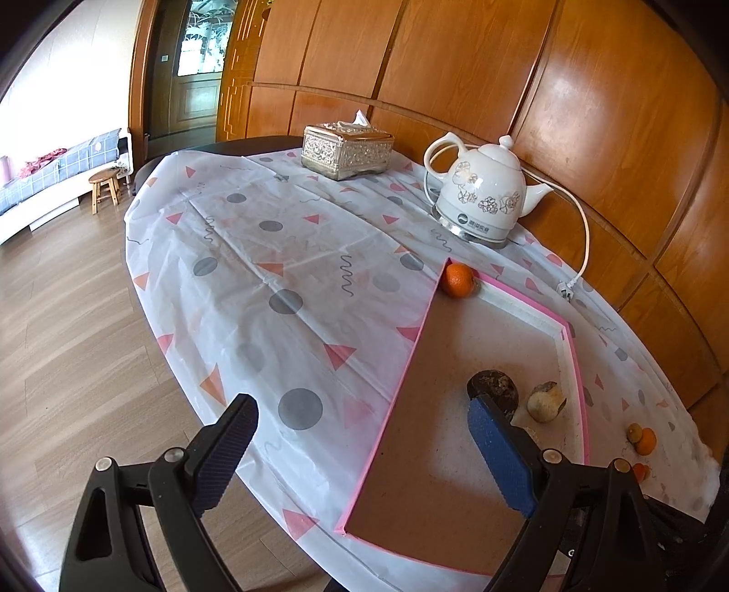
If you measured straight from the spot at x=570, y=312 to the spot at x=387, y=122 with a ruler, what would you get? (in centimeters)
About 60.8 centimeters, straight-line.
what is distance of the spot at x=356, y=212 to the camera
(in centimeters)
Roughly 40.1 centimeters from the viewpoint.
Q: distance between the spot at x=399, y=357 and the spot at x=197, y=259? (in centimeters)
Around 22.5 centimeters, point to point.
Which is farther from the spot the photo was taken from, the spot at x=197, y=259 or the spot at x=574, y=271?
Farther: the spot at x=574, y=271
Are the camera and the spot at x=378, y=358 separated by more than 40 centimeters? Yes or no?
No
